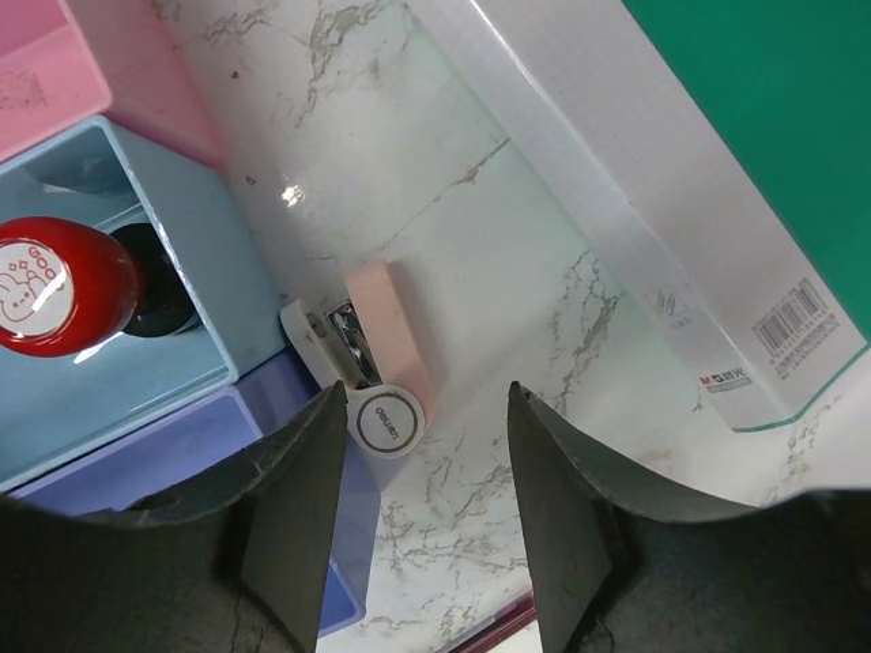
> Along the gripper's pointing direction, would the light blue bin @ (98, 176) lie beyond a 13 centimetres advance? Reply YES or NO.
NO
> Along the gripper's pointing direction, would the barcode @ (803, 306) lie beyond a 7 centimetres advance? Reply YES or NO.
NO
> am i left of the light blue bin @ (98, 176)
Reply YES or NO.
NO
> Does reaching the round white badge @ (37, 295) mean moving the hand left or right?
left
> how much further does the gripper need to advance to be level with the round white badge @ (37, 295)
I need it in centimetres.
0.8 centimetres
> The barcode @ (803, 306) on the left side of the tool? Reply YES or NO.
NO
